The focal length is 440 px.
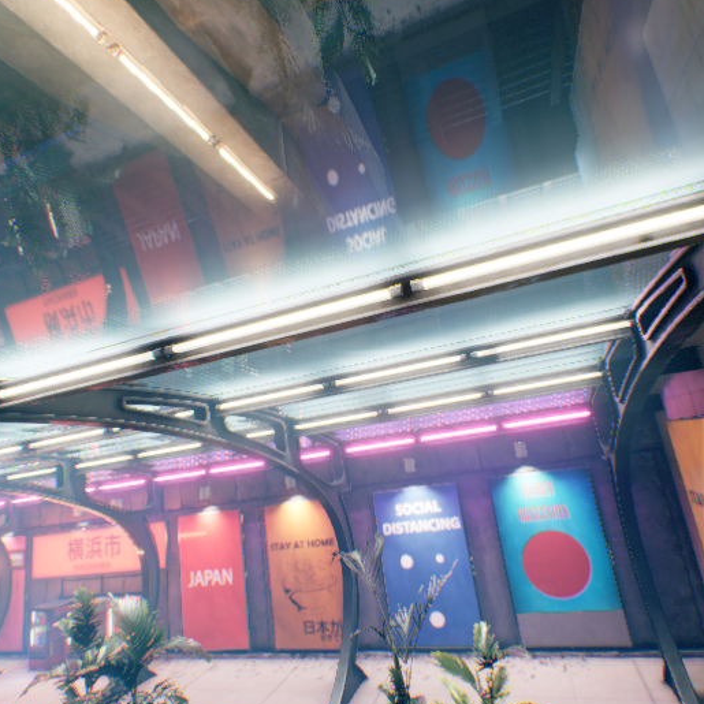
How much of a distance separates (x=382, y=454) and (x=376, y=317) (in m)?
11.0

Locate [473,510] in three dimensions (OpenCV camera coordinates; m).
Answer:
(3.55, 4.61, 12.62)

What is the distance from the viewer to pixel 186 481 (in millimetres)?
16327

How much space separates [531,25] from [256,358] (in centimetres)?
3384

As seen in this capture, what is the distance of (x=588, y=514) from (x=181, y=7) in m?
14.0

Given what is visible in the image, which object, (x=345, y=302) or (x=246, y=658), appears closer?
(x=345, y=302)

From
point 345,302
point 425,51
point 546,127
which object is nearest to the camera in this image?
point 345,302

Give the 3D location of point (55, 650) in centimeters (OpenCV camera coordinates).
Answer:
(-1060, 1068, 1602)

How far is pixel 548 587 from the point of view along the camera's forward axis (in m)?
11.5

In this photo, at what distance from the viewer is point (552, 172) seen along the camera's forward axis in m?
14.3

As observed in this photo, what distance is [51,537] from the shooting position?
17.9 m

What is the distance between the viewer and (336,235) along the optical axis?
44.6ft

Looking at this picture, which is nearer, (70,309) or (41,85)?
(41,85)

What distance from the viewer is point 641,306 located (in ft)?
17.9

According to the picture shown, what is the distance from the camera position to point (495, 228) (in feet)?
60.8

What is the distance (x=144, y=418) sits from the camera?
6.73 meters

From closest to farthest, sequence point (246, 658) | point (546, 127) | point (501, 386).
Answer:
1. point (501, 386)
2. point (546, 127)
3. point (246, 658)

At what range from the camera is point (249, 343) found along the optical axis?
3.73 m

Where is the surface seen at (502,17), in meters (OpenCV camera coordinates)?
(3.63, -8.06, 10.40)

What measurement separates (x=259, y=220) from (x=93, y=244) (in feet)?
27.9

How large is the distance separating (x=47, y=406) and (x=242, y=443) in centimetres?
396

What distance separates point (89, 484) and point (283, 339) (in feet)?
55.1

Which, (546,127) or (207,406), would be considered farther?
(546,127)
